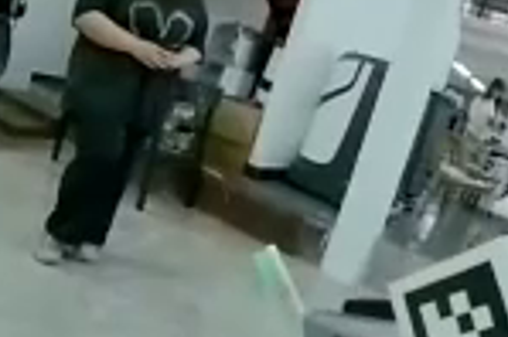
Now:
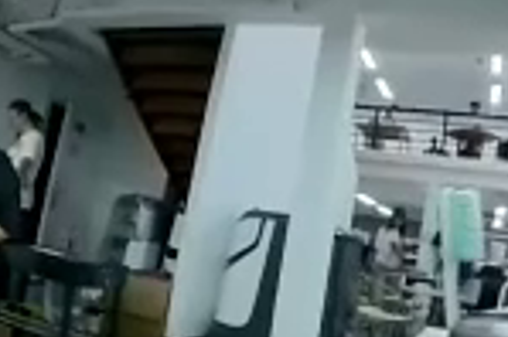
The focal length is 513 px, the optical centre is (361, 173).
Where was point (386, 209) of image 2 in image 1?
[481, 82]
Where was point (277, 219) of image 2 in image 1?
[376, 64]
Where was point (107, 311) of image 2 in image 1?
[197, 130]
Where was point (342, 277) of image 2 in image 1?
[430, 135]
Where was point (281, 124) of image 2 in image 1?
out of view
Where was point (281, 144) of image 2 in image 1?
out of view
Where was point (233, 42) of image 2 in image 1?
out of view
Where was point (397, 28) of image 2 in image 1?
out of view
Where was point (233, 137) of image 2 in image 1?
out of view
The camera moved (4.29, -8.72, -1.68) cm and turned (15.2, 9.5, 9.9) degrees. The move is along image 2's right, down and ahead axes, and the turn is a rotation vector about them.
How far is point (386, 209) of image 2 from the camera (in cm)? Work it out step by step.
Same point in image 1: (481, 82)
Lens distortion: small
Without the rotation = (481, 82) rotated by (-15.2, -9.5, -9.9) degrees = (388, 208)
Shift in x = 388 - 386 = 2 px, too small to triangulate
Depth by eye ≈ 389.8 cm
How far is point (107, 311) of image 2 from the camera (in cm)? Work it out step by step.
Same point in image 1: (197, 130)
Lens distortion: too large to triangulate
Depth by eye ≈ 281.1 cm
